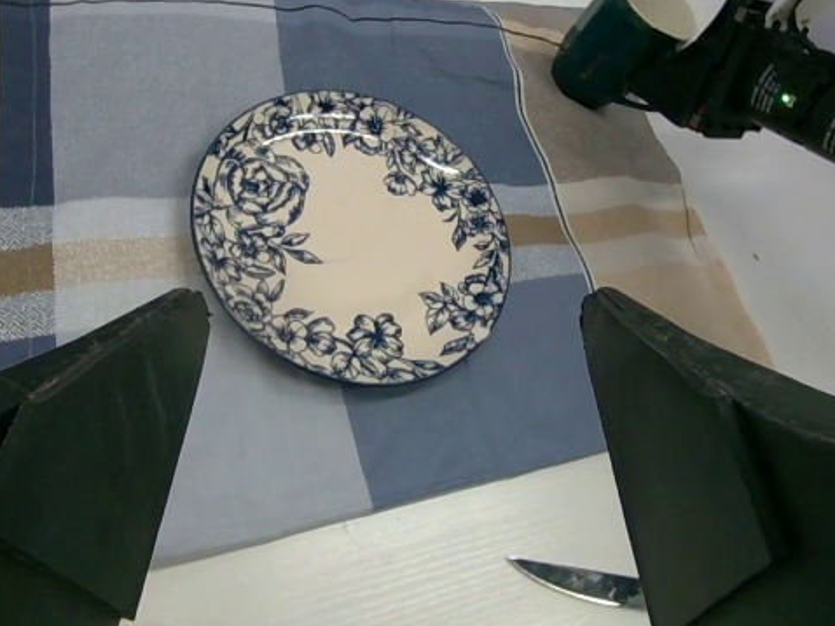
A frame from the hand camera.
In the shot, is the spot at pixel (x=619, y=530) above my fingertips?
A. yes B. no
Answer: B.
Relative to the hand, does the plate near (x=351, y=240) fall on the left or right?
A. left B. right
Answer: A.
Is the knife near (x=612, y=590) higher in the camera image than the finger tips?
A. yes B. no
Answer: B.
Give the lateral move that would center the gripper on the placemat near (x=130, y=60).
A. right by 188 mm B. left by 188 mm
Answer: B.
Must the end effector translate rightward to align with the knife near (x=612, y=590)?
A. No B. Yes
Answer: B.
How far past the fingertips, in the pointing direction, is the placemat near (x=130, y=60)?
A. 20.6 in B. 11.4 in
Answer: B.
